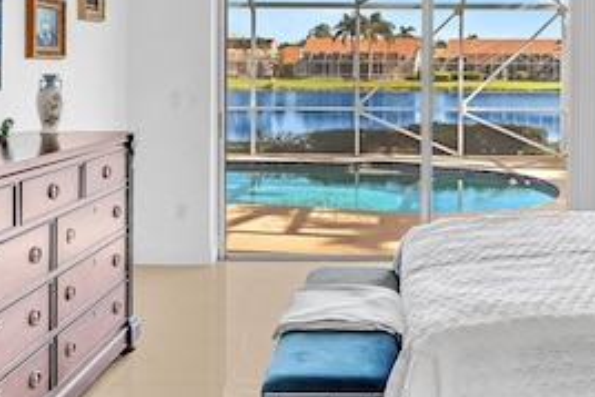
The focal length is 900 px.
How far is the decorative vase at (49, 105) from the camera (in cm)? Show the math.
Endpoints: (49, 73), (49, 130)
Actual size ~ 24.5 cm
Apparent size = 130 - 73 = 57 px
Depth = focal length * actual size / apparent size = 900 * 24.5 / 57 = 386.8 cm
